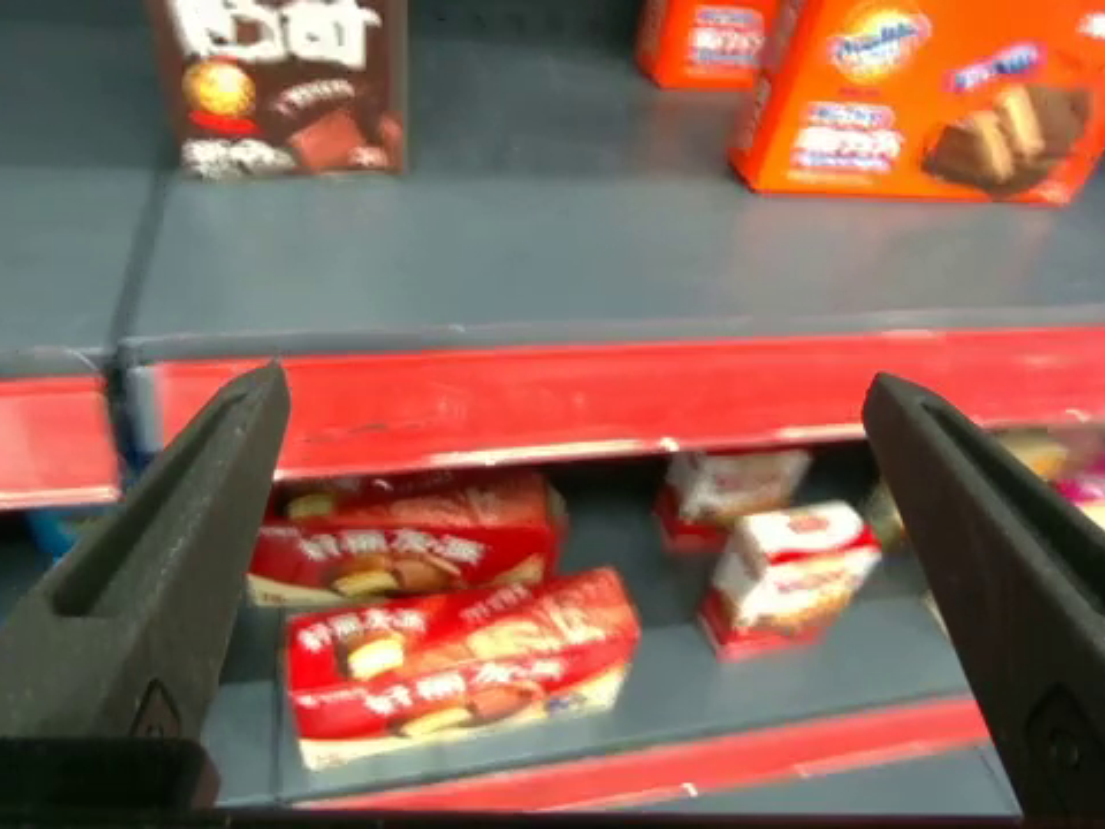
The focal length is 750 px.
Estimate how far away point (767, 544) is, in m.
0.538
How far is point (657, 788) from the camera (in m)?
0.599
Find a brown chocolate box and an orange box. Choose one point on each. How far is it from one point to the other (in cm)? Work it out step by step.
Brown chocolate box: at (284, 70), depth ≈ 28.7 cm
Orange box: at (933, 100), depth ≈ 32.5 cm
Gap across the image ≈ 27.0 cm
Depth gap = 32.5 - 28.7 = 3.8 cm
Total distance = √(gap across the image² + depth gap²) = √(27.0² + 3.8²) = 27.3 cm
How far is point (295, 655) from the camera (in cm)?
46.3
